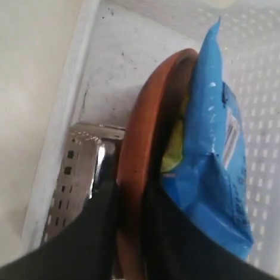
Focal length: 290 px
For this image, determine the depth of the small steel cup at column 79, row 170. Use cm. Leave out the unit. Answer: 15.5
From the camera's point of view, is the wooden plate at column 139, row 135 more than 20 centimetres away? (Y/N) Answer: N
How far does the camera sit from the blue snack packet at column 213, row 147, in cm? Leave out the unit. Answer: 10.6
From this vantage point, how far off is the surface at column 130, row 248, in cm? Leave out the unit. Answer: 10.5
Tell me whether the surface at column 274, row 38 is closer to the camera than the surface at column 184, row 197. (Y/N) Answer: N
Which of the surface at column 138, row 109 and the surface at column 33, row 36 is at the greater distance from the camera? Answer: surface at column 33, row 36
